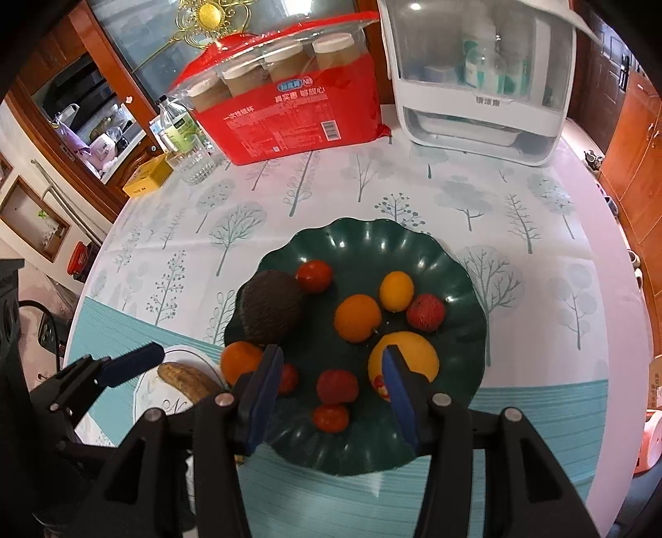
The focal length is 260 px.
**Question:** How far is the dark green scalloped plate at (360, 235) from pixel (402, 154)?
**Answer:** 18.0 cm

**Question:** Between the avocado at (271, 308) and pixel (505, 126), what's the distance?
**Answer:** 36.7 cm

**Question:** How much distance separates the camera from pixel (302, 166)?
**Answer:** 37.1 cm

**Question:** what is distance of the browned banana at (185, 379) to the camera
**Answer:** 22.1 cm

